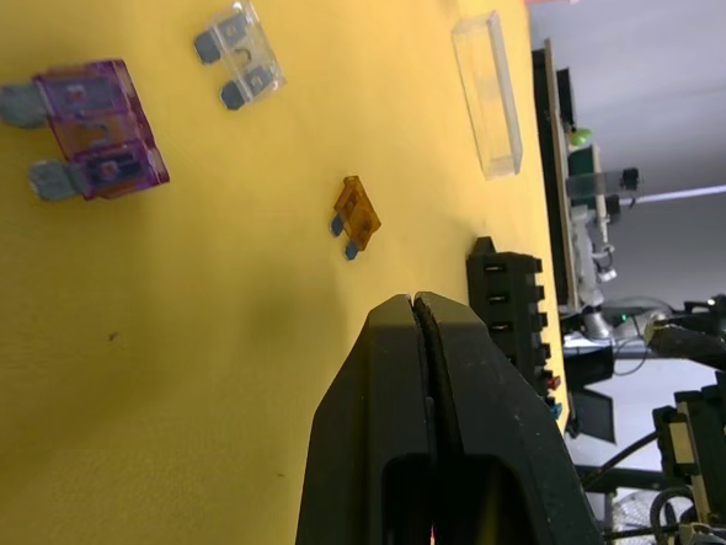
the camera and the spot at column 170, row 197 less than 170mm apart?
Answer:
Yes
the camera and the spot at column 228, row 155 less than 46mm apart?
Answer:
No
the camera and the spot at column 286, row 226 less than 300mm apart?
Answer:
Yes
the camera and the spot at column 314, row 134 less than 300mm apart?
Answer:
Yes
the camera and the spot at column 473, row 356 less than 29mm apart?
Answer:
No
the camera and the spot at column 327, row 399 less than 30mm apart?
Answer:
No
